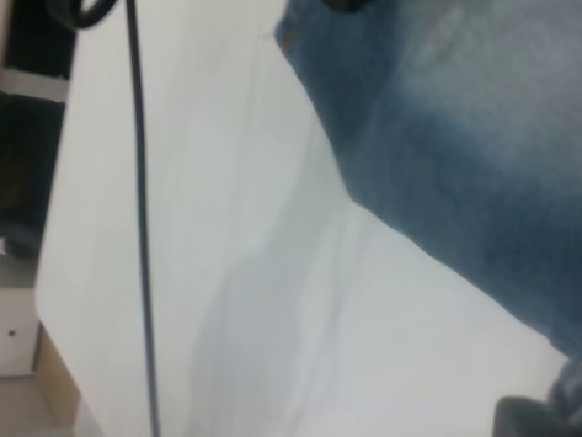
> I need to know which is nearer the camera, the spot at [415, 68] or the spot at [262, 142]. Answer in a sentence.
In the depth comparison of the spot at [415, 68] and the spot at [262, 142], the closer one is the spot at [415, 68].
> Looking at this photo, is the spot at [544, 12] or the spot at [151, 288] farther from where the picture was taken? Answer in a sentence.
Between the spot at [544, 12] and the spot at [151, 288], the more distant from the lens is the spot at [151, 288].
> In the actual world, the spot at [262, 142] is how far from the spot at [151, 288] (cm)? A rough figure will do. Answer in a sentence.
The real-world distance between the spot at [262, 142] and the spot at [151, 288] is approximately 18 cm.
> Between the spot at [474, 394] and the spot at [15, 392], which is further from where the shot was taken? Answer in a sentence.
Looking at the spot at [15, 392] and the spot at [474, 394], the one further back is the spot at [15, 392].
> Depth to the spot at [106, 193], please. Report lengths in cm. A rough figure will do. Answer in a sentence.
The spot at [106, 193] sits 68 cm from the camera.
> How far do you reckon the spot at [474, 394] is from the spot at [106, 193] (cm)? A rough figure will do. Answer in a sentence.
distance from the spot at [474, 394] to the spot at [106, 193] is roughly 44 cm
